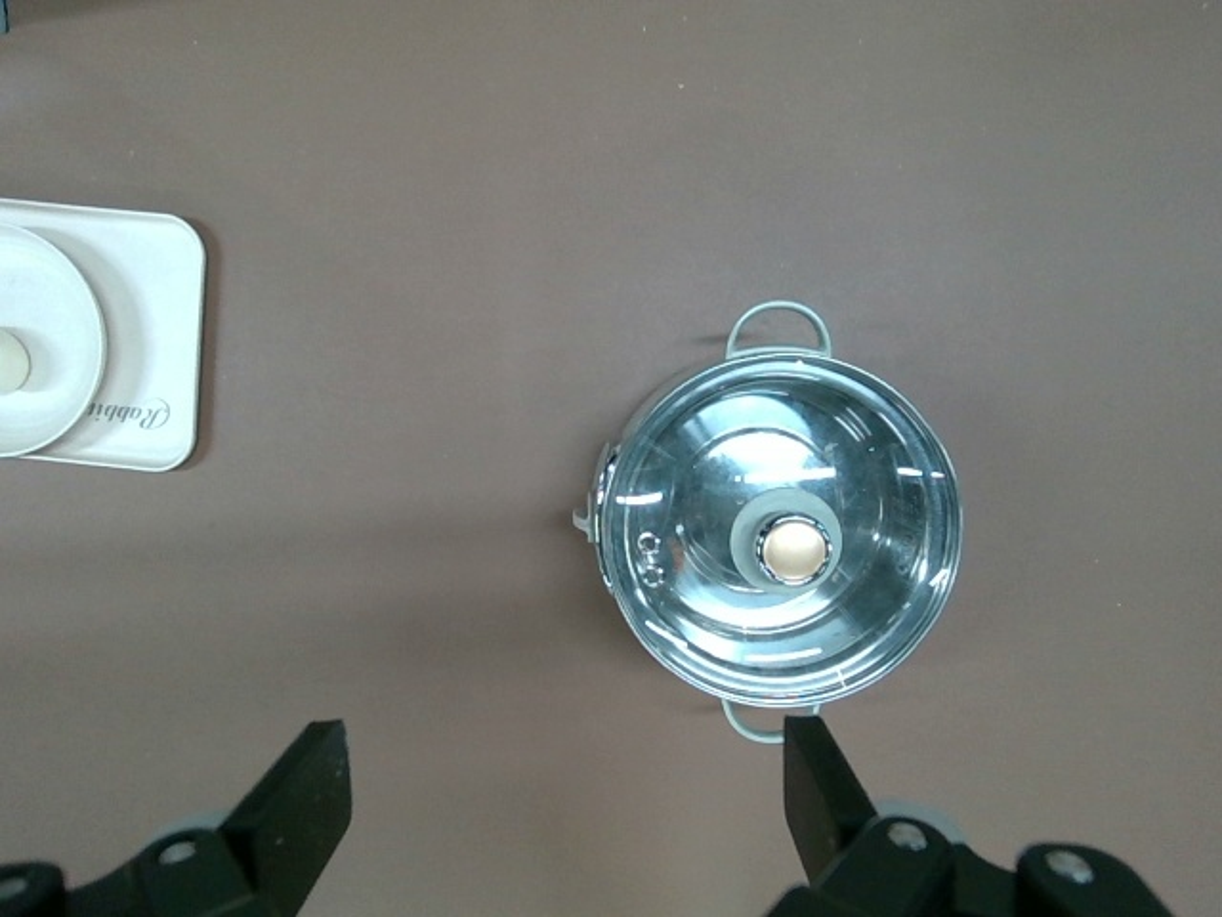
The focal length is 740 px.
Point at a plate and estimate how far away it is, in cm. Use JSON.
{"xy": [48, 306], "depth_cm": 63.3}
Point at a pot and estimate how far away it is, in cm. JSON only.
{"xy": [770, 520], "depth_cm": 45.6}
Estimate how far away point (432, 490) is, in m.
0.64
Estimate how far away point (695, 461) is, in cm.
60.0
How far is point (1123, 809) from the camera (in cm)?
63.3
